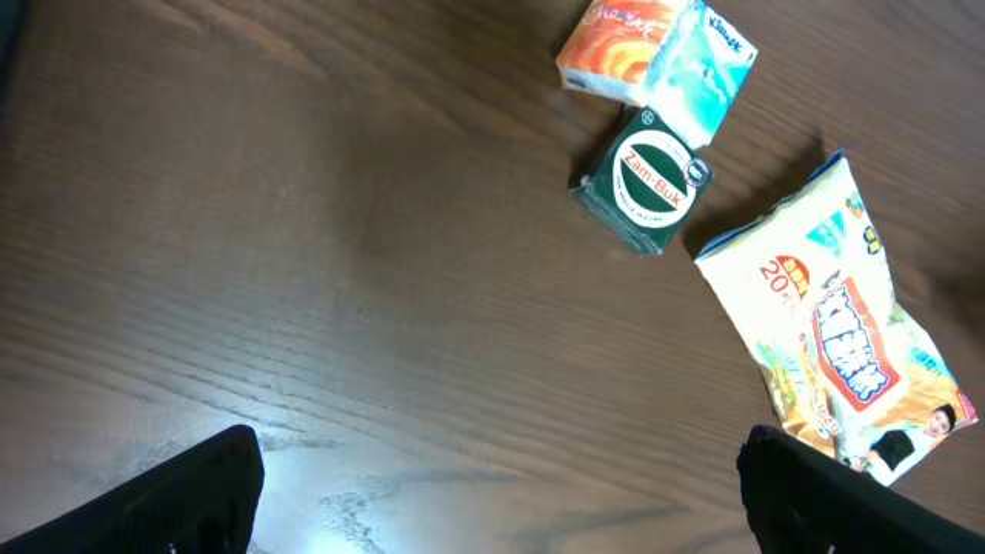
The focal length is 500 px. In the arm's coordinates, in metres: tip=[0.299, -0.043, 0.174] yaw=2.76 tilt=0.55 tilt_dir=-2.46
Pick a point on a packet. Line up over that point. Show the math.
Packet: pixel (870, 400)
Spot straight below the gripper: (394, 345)
Offset right in the picture ≈ 0.319 m
Offset up in the picture ≈ -0.042 m
Picture right, in the arm's axes = (cos(yaw), sin(yaw)) = (cos(2.76), sin(2.76)) = (-0.928, 0.372)
Picture up, in the arm's axes = (-sin(yaw), cos(yaw)) = (-0.372, -0.928)
Move = offset right * picture right + offset up * picture up = 0.319 * (-0.928, 0.372) + (-0.042) * (-0.372, -0.928) = (-0.280, 0.158) m
New position = tip + move = (0.299, -0.043) + (-0.280, 0.158) = (0.019, 0.115) m
Distance to move = sqrt((-0.280)^2 + 0.158^2) = 0.322 m
Lined up already (within 0.02 m)? 0.322 >= 0.02, so no
